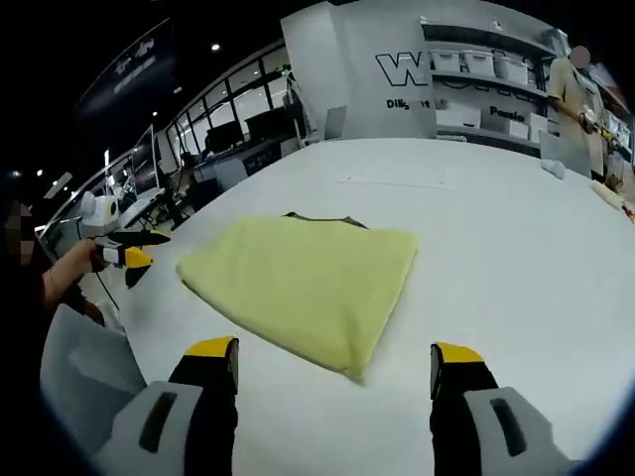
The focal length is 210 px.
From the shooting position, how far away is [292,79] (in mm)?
1892

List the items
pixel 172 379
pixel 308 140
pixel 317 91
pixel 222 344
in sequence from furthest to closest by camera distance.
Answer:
pixel 308 140 → pixel 317 91 → pixel 222 344 → pixel 172 379

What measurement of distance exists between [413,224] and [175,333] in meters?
0.396

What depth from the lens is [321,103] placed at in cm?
206.2

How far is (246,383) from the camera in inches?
6.33

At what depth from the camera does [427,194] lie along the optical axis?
0.377 m

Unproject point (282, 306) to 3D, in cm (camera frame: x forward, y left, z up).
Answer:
(22.9, 5.4, -6.7)

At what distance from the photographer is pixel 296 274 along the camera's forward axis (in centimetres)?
26.7

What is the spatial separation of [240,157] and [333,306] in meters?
2.175

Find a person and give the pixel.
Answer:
(571,109)

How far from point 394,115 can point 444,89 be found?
2.407 feet

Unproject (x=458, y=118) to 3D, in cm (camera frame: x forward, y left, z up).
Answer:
(141.6, -122.6, 123.2)

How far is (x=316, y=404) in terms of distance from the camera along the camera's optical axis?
14.0 cm

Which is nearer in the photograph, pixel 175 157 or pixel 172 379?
pixel 172 379

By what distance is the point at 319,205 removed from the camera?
41.9 cm

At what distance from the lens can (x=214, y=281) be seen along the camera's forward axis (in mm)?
288

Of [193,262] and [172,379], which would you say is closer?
[172,379]

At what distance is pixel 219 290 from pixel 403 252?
0.854 ft
